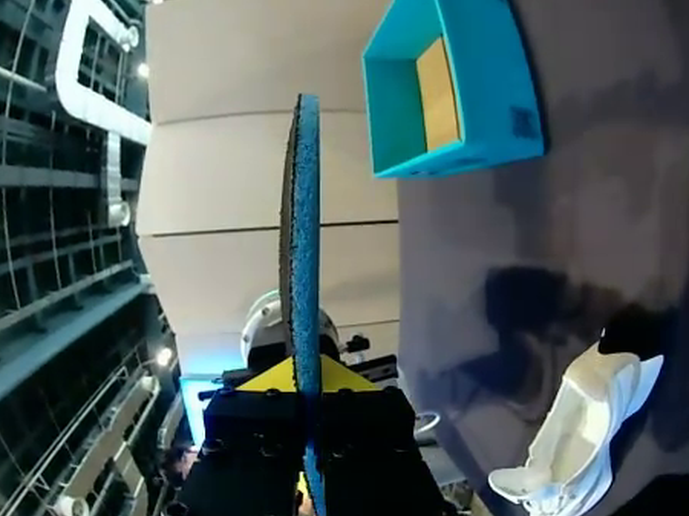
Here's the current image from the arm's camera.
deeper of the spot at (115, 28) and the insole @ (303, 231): the spot at (115, 28)
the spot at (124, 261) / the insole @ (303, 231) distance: 7.2 meters
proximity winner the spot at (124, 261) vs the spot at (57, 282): the spot at (57, 282)
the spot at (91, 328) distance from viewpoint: 4.1 meters
